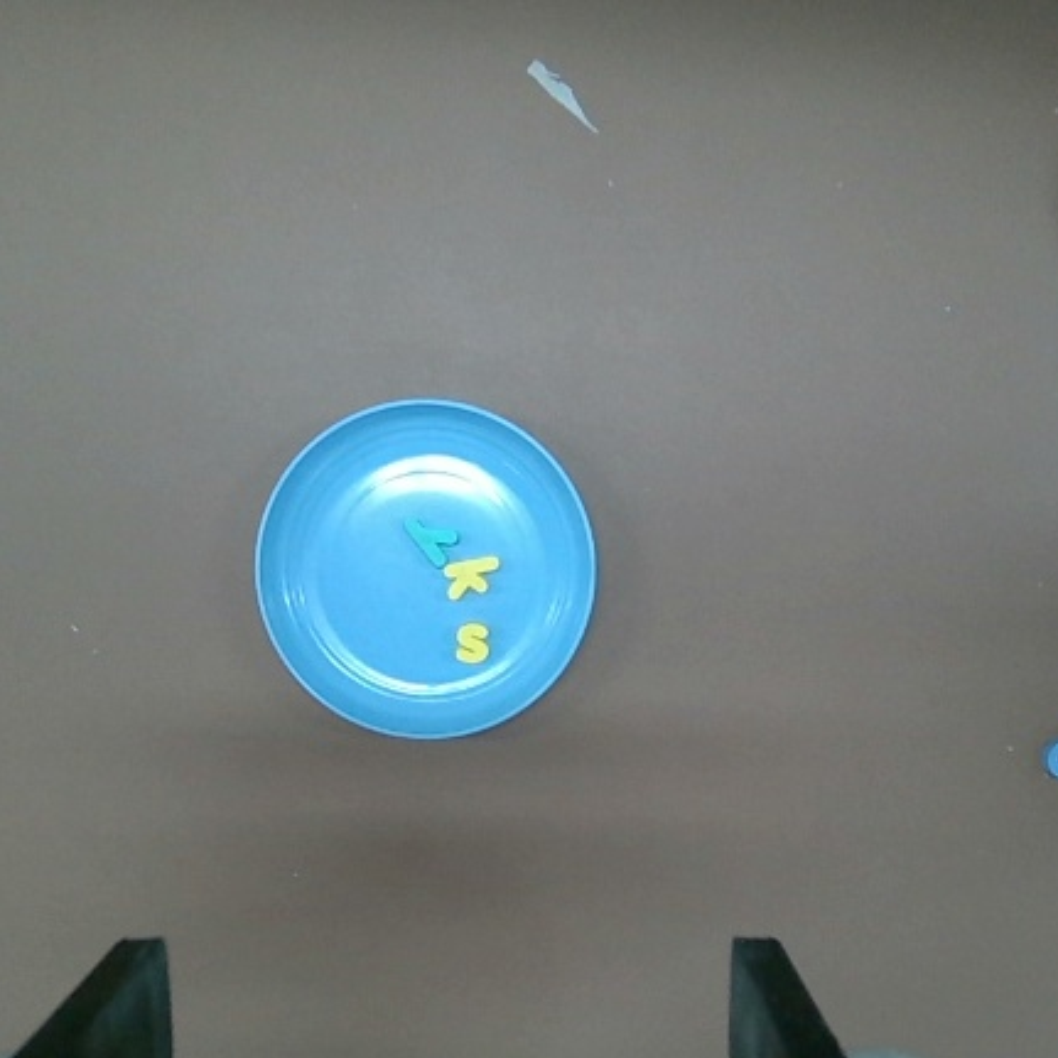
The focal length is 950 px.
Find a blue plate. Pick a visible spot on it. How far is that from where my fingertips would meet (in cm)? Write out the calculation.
Where the fingertips would meet: pixel (453, 959), depth ~ 16.4 cm
Blue plate: pixel (425, 570), depth ~ 56.9 cm
Ahead = object depth - fingertip depth = 56.9 - 16.4 = 40.5 cm
Right of the fingertips ~ -4.2 cm
Down from the fingertips ~ -8.0 cm
Straight-line distance = sqrt(ahead**2 + right**2 + down**2) = sqrt(40.5**2 + (-4.2)**2 + (-8.0)**2) = 41.5 cm
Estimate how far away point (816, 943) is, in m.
0.61
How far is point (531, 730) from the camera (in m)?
0.59
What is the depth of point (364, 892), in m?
0.60
